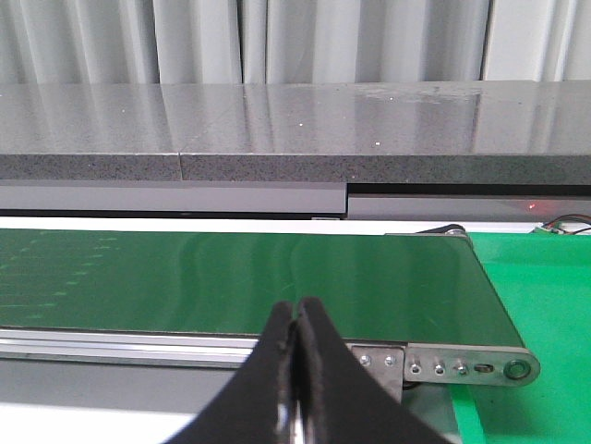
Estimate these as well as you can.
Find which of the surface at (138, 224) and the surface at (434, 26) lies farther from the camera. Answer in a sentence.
The surface at (434, 26) is further.

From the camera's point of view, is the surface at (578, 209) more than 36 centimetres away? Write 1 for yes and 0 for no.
1

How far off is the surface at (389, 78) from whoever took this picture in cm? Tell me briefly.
Depth: 117.1 centimetres.

